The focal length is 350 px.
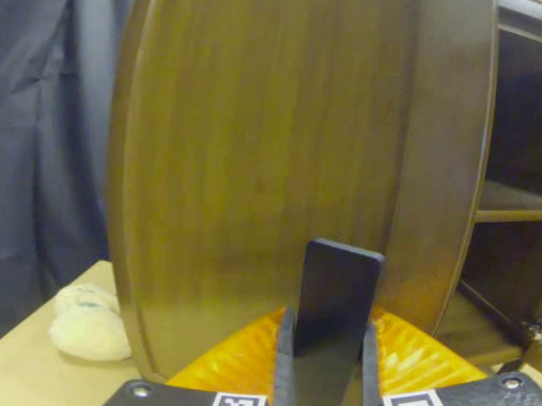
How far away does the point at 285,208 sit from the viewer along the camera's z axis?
188 millimetres

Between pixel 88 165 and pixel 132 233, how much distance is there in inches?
35.24

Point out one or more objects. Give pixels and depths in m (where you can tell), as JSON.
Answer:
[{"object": "dark upright handle", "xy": [335, 283]}, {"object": "white plush toy", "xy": [90, 326], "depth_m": 0.481}]

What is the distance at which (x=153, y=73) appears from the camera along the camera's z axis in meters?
0.237

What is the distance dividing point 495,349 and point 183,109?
580mm

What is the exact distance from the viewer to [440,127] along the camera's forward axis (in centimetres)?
13.0

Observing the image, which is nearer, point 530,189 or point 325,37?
point 325,37

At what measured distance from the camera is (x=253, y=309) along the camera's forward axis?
0.215 m

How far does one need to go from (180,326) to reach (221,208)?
139 millimetres

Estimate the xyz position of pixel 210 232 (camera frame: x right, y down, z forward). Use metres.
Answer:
(-0.040, 0.023, 0.225)

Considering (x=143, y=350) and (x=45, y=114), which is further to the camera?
(x=45, y=114)

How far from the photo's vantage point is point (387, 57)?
138mm

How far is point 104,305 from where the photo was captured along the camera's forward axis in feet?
1.763

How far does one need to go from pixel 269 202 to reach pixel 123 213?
155 millimetres

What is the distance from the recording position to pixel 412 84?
0.135 metres

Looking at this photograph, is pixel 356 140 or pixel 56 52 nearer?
pixel 356 140

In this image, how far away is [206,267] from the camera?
0.234m

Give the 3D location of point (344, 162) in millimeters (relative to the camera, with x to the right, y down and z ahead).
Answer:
(36, -22, 164)
